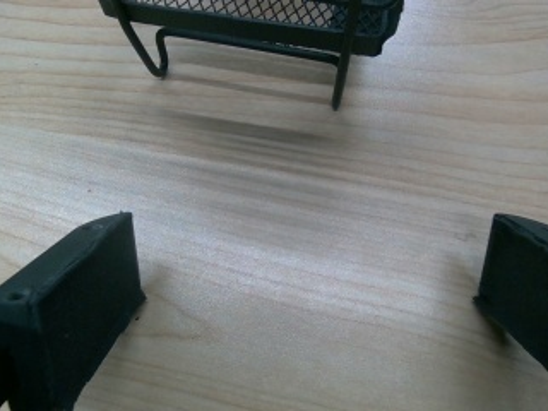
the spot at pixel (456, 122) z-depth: 122 millimetres
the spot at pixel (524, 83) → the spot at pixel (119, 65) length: 146 millimetres
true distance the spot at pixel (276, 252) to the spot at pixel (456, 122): 75 millimetres
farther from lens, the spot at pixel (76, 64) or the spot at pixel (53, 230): the spot at pixel (76, 64)
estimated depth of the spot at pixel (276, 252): 102 millimetres
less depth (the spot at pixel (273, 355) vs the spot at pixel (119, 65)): the spot at pixel (273, 355)
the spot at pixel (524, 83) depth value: 130 millimetres
